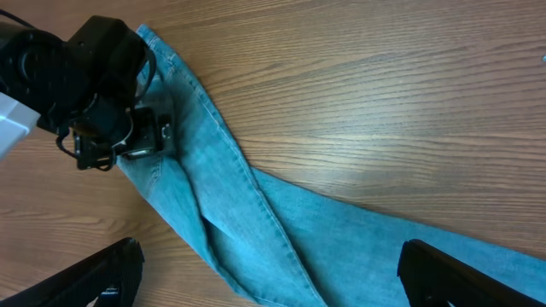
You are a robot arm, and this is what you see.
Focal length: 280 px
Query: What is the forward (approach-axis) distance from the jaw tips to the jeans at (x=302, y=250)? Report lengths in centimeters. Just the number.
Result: 26.0
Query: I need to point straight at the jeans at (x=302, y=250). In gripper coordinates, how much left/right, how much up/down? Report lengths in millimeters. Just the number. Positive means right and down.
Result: [48, 249]
